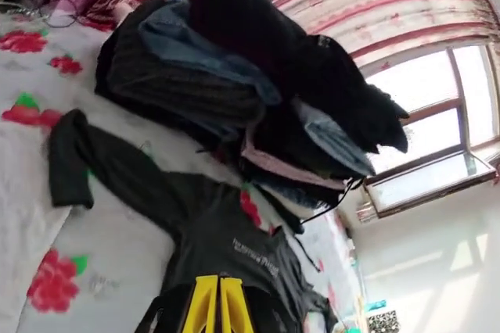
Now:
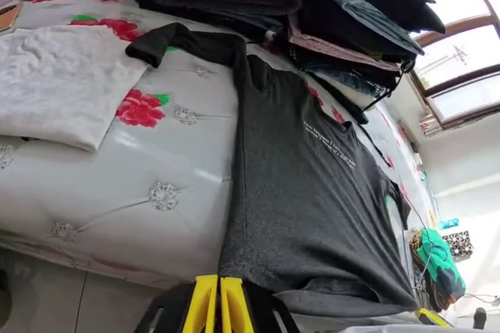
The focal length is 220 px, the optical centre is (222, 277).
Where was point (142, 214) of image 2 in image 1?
out of view
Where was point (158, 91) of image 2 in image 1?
[77, 250]
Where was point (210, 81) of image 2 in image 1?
[140, 226]
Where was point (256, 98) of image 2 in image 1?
[184, 247]
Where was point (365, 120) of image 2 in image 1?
[301, 231]
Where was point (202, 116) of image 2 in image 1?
[120, 284]
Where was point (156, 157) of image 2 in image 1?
out of view
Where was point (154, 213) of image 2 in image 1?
out of view
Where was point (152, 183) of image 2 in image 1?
out of view
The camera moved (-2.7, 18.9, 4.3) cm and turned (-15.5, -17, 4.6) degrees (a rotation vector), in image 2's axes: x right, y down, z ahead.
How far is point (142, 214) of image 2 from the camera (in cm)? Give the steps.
Match in image 1: out of view, so can't triangulate
Estimated depth ≈ 23.4 cm
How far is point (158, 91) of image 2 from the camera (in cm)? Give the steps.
Match in image 1: (77, 250)
Lens distortion: too large to triangulate
Estimated depth ≈ 26.4 cm
